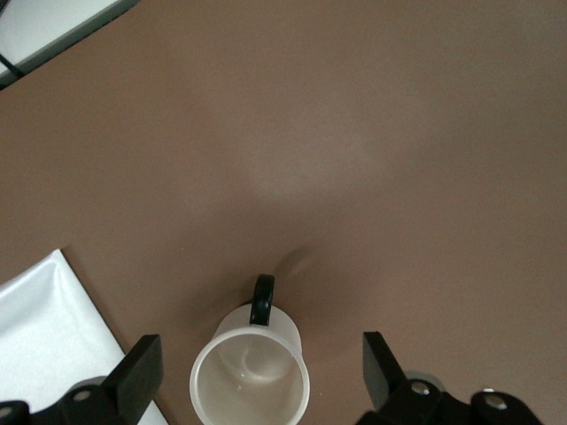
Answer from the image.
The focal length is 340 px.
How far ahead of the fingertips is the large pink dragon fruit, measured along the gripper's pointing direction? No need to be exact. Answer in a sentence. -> I can't find the large pink dragon fruit in this picture.
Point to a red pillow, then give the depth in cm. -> There isn't a red pillow in this view.
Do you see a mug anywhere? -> Yes
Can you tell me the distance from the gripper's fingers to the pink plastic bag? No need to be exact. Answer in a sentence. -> The camera can't see the pink plastic bag from here.
